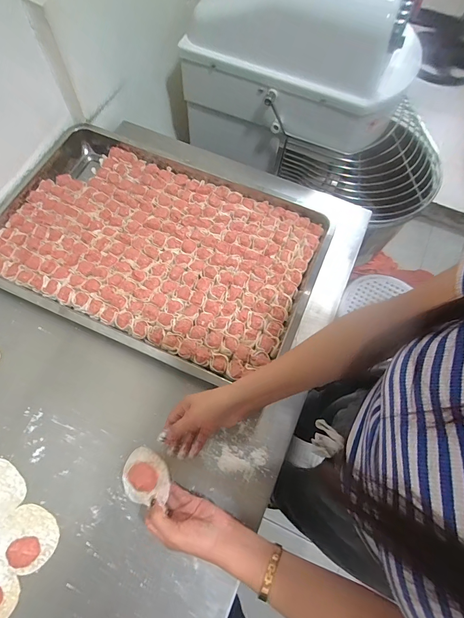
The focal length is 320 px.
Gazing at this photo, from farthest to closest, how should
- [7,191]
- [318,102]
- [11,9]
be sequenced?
1. [318,102]
2. [7,191]
3. [11,9]

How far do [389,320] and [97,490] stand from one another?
1.520 ft

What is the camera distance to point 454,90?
1.739 meters

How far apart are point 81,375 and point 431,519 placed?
50.3cm

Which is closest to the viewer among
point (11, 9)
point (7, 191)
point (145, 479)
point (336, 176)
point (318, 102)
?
point (145, 479)

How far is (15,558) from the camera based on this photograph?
41.4 cm

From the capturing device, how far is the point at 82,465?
0.474m

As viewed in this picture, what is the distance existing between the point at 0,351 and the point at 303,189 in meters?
0.659

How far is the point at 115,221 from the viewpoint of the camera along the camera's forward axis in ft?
2.027

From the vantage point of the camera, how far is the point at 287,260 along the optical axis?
597 mm

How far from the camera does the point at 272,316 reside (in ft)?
1.793

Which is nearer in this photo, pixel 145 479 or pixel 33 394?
pixel 145 479

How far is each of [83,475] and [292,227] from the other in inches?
21.61

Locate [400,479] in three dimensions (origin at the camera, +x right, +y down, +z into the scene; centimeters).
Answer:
(11.7, 11.9, 22.6)

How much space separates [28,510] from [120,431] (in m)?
0.161

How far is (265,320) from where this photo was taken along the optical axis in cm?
54.7

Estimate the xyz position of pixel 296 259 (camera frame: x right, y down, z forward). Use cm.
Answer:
(11.6, -9.0, 59.8)

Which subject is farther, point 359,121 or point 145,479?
point 359,121

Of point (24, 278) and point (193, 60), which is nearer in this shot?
point (24, 278)

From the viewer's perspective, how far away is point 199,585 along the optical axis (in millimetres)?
426

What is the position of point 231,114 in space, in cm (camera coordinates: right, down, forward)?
(-0.4, -50.5, 85.6)

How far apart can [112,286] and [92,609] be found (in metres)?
0.465

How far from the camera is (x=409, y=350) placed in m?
0.259
